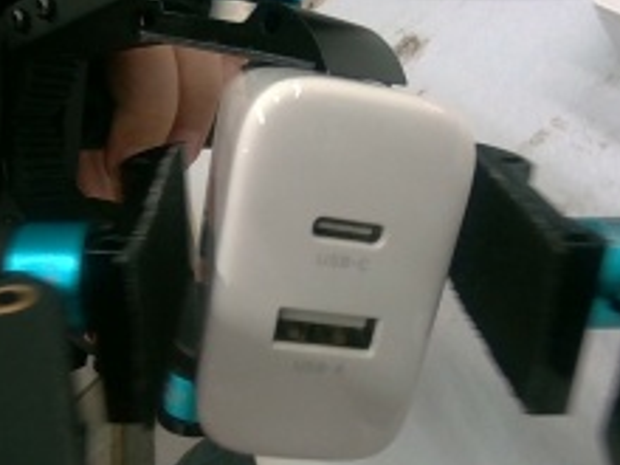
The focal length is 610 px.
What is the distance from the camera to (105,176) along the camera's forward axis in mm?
174

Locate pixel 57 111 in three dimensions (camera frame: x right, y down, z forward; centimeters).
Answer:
(-6.3, -3.0, 14.9)

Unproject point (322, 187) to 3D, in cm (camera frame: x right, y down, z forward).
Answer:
(0.2, -0.6, 8.8)

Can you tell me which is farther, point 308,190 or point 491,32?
point 491,32

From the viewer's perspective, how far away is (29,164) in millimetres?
147

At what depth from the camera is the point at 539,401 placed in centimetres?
8.7

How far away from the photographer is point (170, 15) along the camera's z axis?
4.04 inches

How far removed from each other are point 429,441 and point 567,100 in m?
0.14

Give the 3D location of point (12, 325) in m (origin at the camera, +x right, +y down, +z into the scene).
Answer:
(-0.032, 0.010, 0.064)

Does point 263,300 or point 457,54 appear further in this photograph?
point 457,54

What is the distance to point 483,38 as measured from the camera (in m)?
0.31

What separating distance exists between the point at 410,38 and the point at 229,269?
0.31 m

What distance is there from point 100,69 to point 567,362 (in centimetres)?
13.7

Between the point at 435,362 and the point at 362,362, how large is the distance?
11.8cm

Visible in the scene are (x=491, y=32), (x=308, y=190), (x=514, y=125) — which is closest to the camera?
(x=308, y=190)

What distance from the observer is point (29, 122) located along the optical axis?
14.4 centimetres

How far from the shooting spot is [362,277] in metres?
0.09

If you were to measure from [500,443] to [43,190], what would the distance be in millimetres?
140

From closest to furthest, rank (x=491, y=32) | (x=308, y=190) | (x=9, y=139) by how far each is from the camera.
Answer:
1. (x=308, y=190)
2. (x=9, y=139)
3. (x=491, y=32)

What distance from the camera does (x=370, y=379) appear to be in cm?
9.6

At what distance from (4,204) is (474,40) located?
0.25 metres

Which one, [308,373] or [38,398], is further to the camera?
[308,373]

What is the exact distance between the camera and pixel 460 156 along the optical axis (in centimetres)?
9.0
